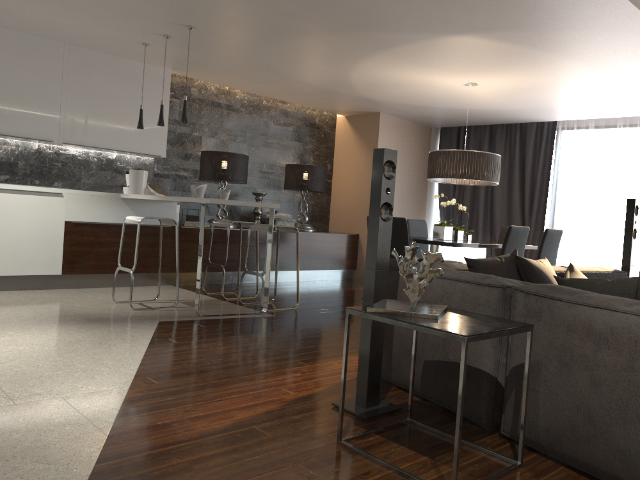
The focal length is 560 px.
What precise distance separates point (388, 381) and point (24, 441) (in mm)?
1786

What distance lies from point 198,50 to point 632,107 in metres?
5.00

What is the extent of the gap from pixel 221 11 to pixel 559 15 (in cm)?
262

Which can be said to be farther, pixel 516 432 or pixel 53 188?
pixel 53 188

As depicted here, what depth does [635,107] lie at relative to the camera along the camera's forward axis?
6353 mm

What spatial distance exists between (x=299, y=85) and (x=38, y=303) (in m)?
3.74

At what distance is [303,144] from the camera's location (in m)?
8.54

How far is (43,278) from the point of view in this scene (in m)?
5.85

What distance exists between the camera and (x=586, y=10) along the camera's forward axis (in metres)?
3.75

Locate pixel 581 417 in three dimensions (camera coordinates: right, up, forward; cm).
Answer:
(97, -66, 202)

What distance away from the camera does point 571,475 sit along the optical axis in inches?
82.2

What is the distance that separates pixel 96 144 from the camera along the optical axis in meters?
6.35

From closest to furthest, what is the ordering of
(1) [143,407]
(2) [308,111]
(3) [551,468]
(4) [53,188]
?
(3) [551,468], (1) [143,407], (4) [53,188], (2) [308,111]

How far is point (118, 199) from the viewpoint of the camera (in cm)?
619

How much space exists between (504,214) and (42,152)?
6184mm

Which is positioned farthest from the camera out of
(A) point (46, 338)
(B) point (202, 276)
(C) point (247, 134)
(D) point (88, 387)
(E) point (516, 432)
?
(C) point (247, 134)

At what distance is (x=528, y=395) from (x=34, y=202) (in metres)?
5.06

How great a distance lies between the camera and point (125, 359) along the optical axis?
11.4 ft

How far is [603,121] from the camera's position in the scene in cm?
757

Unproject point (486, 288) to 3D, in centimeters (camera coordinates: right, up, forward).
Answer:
(77, -22, 254)

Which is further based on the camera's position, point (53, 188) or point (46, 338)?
point (53, 188)

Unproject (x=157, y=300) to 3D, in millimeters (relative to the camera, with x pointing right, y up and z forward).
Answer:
(-1541, -576, 5595)

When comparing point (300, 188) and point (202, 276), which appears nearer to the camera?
point (202, 276)
